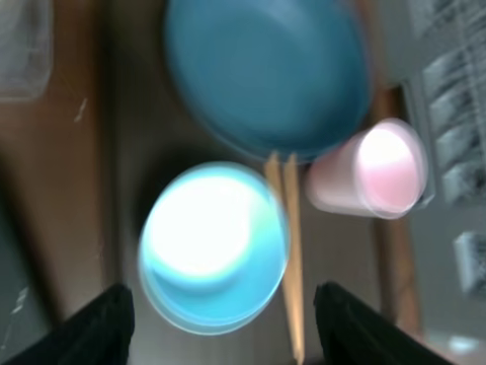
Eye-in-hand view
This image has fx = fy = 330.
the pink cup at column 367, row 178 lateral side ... right
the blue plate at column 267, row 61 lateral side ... right
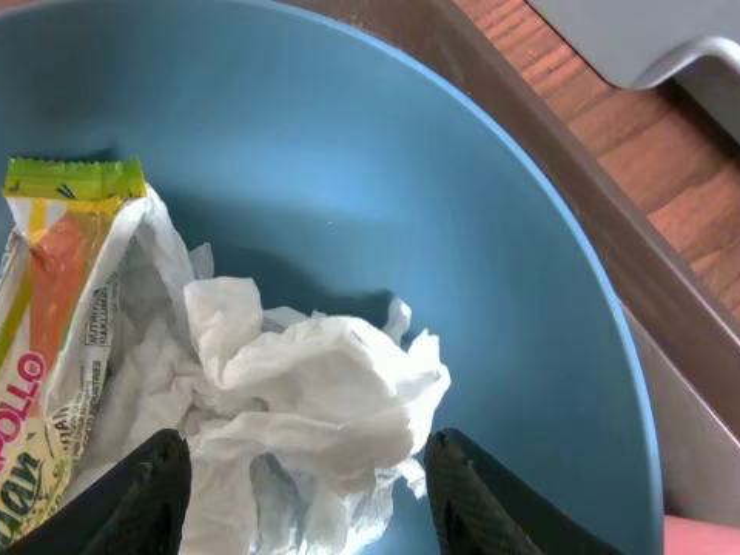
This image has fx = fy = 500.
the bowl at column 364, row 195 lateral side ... right
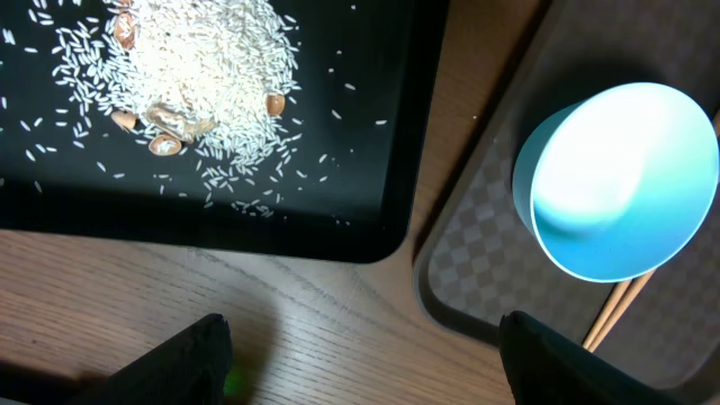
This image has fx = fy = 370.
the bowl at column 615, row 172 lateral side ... right
